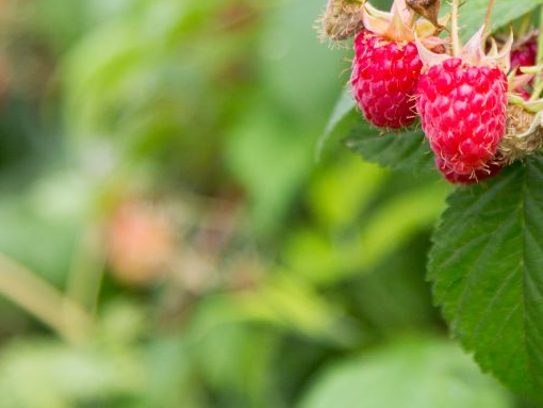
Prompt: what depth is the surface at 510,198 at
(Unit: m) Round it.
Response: Around 0.39 meters.

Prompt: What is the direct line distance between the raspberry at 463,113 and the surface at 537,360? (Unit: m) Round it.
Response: Around 0.07 meters.

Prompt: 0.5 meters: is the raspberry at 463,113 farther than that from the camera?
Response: No.

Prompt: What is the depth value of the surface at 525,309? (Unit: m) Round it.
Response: Around 0.39 meters.

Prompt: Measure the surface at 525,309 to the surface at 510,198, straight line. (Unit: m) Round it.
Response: Around 0.02 meters.

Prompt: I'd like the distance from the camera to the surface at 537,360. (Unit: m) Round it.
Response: Around 0.39 meters.

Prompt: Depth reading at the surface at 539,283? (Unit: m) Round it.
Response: Around 0.39 meters.

